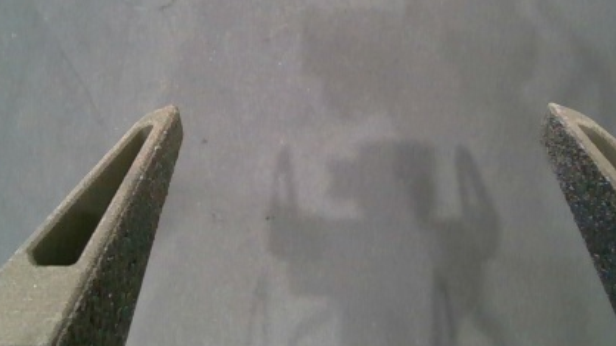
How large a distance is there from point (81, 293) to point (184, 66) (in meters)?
0.228

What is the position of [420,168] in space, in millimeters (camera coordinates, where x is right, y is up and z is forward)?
(64, 3, 271)

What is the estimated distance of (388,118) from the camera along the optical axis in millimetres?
271

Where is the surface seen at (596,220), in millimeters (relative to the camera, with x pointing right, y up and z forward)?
(61, -10, 100)

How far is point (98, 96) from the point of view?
0.961 ft

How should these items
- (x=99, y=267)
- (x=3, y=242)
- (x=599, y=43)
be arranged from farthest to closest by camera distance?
(x=3, y=242) > (x=599, y=43) > (x=99, y=267)

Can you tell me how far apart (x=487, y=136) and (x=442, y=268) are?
0.079 m

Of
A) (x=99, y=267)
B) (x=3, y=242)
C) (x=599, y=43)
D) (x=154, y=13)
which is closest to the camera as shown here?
(x=99, y=267)

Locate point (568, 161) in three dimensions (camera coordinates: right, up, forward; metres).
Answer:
(0.061, 0.003, 0.111)

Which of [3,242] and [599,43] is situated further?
[3,242]

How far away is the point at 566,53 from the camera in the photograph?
0.835 ft

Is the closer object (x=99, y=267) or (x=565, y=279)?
(x=99, y=267)

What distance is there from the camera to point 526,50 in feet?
0.844

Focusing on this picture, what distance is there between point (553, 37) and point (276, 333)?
231 mm

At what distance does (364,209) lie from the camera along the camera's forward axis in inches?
10.91

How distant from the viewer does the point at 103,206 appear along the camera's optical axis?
0.096 m

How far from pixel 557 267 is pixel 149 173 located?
0.243 m

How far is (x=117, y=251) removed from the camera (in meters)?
0.087

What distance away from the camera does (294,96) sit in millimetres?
277

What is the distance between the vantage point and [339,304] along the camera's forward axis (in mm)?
284

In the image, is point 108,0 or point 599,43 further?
point 108,0

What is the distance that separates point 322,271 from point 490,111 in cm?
13.3
